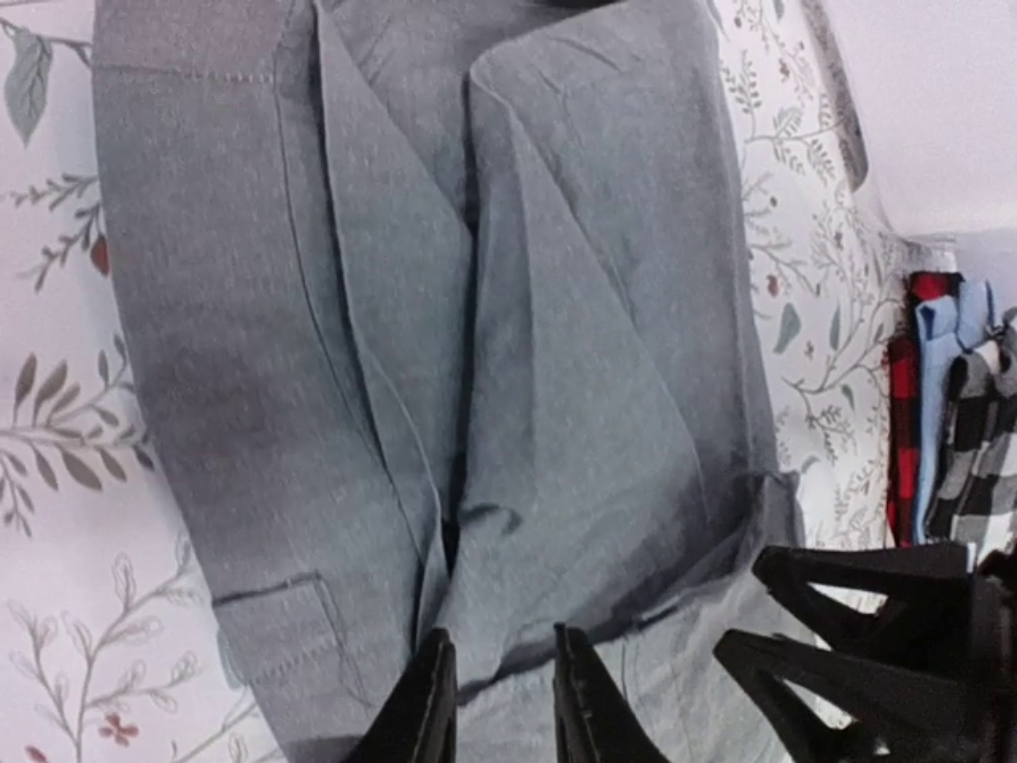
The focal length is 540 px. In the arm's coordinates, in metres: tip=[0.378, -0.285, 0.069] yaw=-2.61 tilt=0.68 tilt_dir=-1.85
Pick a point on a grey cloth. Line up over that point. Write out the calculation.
Grey cloth: at (407, 247)
Spot straight below the gripper: (400, 561)
Gap right in the picture: about 0.002 m
Gap up in the picture: about 0.086 m
Picture right, in the arm's axes = (cos(yaw), sin(yaw)) = (cos(-2.61), sin(-2.61)) = (-0.862, -0.507)
Picture up, in the arm's axes = (-sin(yaw), cos(yaw)) = (0.507, -0.862)
Move = gap right * picture right + gap up * picture up = 0.002 * (-0.862, -0.507) + 0.086 * (0.507, -0.862) = (0.042, -0.075) m
Goal = tip + move = (0.378, -0.285) + (0.042, -0.075) = (0.420, -0.360) m
Distance to move = sqrt(0.042^2 + (-0.075)^2) = 0.086 m
Lined up to begin with (within 0.02 m)? 0.086 >= 0.02, so no
